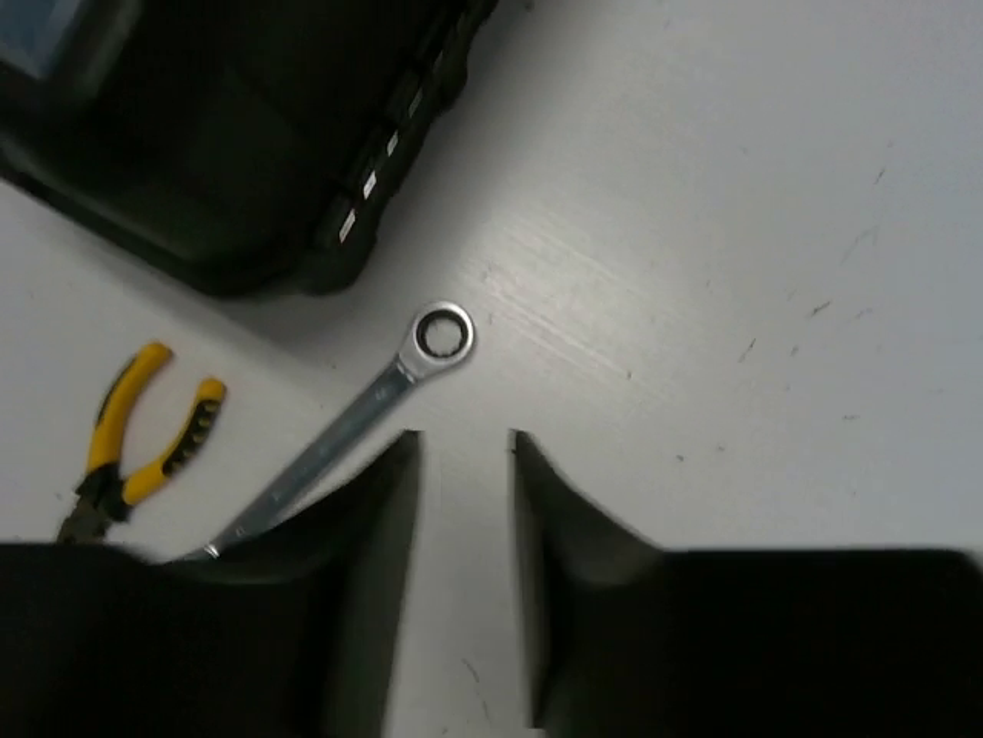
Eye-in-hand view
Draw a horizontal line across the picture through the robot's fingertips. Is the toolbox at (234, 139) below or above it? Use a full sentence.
In the picture, the toolbox at (234, 139) is above the robot's fingertips.

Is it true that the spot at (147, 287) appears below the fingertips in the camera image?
No.

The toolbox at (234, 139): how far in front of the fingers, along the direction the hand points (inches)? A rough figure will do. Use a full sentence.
Looking down the gripper's axis, the fingertips are behind the toolbox at (234, 139) by 3 in.

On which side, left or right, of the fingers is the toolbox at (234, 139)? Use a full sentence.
To bring the tool in line with the toolbox at (234, 139), nudge it left.

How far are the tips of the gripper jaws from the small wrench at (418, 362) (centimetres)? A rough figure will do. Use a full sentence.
Distance from the claw tips to the small wrench at (418, 362) is estimated at 18 cm.

